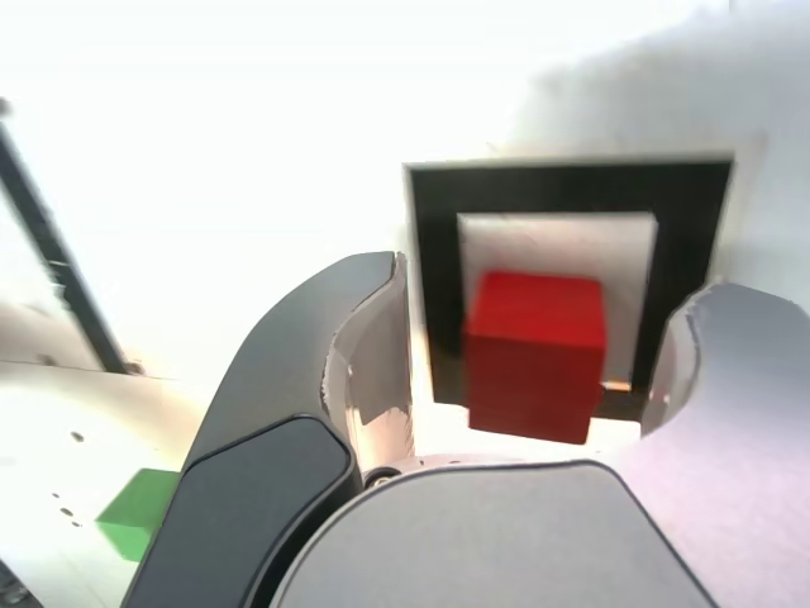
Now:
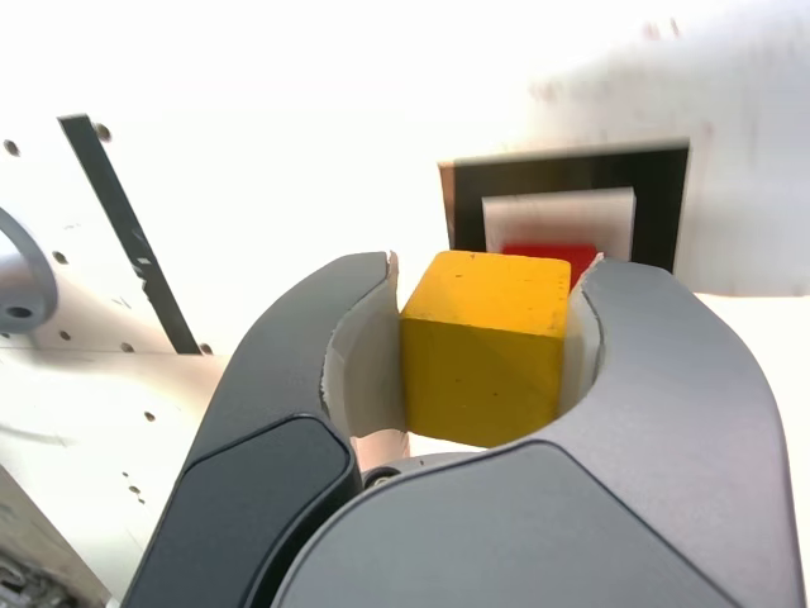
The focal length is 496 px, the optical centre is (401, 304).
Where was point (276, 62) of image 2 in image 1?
[204, 24]
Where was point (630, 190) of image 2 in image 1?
[649, 215]
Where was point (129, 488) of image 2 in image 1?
[61, 510]
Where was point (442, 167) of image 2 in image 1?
[409, 171]
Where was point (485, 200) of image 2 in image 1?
[461, 217]
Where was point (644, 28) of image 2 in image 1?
out of view
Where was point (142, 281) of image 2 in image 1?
[60, 286]
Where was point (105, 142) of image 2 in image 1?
[7, 119]
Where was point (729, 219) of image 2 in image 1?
[775, 259]
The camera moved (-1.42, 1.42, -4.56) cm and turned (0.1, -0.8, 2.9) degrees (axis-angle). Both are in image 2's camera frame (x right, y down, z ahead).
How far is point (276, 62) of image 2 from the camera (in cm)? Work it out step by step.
Match in image 1: (204, 24)
Lens distortion: small
With the camera's turn undone = (204, 24) rotated by (-0.1, 0.8, -2.9) degrees = (198, 37)
Shift in x = 198 - 276 = -78 px
Pixels from centre = 198 - 401 = -203 px
Depth = (focal length * move right - pixels from centre * move ahead) / shift = (496 * (-1.42) - (-203) * (-4.56)) / (-78) = (-704.32 - 925.68) / (-78) = -1630 / (-78) = 20.9 cm
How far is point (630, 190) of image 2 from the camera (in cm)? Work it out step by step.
Match in image 1: (649, 215)
Lens distortion: small
With the camera's turn undone = (649, 215) rotated by (-0.1, 0.8, -2.9) degrees = (653, 203)
Shift in x = 653 - 630 = 23 px
Pixels from centre = 653 - 401 = 252 px
Depth = (focal length * move right - pixels from centre * move ahead) / shift = (496 * (-1.42) - 252 * (-4.56)) / 23 = (-704.32 - (-1149.12)) / 23 = 444.8 / 23 = 19.3 cm
